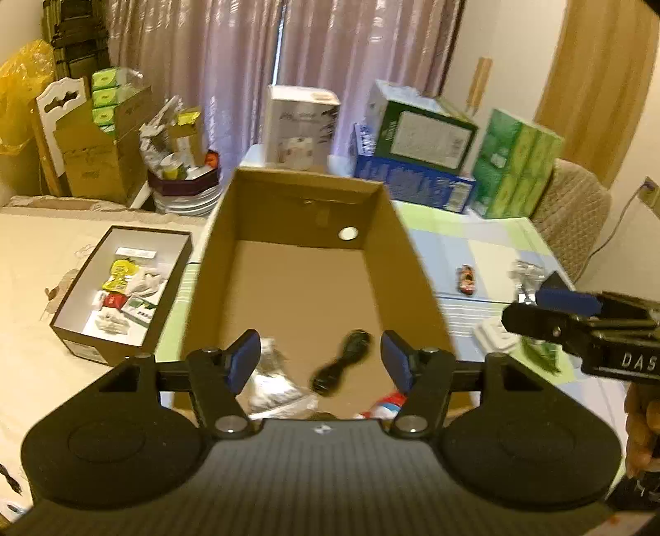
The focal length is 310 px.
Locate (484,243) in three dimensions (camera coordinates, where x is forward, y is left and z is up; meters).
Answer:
(0.604, -0.355, 0.038)

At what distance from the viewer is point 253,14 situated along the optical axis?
1.11 meters

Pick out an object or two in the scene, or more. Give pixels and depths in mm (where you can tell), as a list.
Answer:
- white plug (494,335): 381 mm
- large open cardboard box (314,206): 442 mm
- coiled black cable (340,366)
- small toy car (467,279): 487 mm

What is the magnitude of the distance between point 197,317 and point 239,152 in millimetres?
1548

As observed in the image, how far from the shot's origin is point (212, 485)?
4.1 cm

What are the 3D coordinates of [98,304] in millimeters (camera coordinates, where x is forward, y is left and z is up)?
(602, 544, -108)

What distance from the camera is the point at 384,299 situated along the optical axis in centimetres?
39.6

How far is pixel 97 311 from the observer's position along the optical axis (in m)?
0.59

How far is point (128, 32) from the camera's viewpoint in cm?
108.5

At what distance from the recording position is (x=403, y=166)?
0.61 m

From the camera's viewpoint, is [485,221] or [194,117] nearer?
[485,221]

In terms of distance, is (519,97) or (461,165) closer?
(461,165)

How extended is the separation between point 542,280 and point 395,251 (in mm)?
318

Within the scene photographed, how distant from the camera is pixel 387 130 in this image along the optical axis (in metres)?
0.56

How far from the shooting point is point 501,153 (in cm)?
58.5

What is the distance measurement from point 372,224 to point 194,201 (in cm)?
83.8

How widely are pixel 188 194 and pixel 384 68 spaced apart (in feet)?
3.62

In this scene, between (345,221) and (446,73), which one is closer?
(345,221)
